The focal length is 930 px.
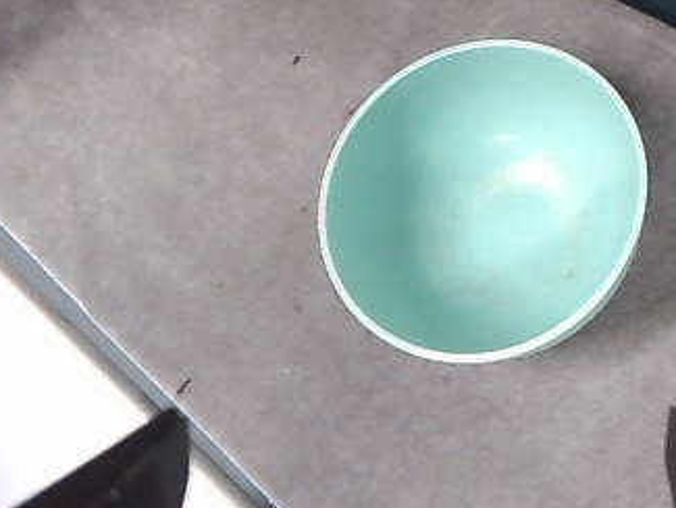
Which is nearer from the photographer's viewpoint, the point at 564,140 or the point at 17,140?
the point at 564,140

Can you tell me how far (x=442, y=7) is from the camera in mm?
417

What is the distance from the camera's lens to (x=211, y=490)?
0.395m

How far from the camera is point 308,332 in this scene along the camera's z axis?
0.397 meters

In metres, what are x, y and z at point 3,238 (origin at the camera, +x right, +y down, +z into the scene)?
(-0.168, -0.008, 0.495)

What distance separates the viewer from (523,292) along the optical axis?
35.8 centimetres

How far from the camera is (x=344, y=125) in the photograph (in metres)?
0.421

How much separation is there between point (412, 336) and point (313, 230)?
90 millimetres

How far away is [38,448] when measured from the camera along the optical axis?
43.4 centimetres

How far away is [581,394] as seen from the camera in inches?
13.45

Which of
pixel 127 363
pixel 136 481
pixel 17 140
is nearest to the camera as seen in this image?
pixel 136 481

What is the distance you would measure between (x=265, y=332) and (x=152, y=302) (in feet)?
0.195

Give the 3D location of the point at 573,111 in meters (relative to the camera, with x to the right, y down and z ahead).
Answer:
(0.087, -0.053, 0.339)

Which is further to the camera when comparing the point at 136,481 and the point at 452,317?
the point at 452,317

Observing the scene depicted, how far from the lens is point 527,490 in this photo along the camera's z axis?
339 millimetres

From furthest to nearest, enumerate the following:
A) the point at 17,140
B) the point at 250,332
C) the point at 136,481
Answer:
the point at 17,140 → the point at 250,332 → the point at 136,481

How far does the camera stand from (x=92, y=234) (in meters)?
0.458

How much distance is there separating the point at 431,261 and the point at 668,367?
0.333 ft

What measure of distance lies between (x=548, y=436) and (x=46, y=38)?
0.339 meters

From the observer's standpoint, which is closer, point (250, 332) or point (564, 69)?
point (564, 69)

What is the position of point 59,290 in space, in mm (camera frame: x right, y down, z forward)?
(-132, 17, 466)

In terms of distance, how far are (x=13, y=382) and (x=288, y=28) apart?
0.681 feet

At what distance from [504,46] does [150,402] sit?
21.8 centimetres
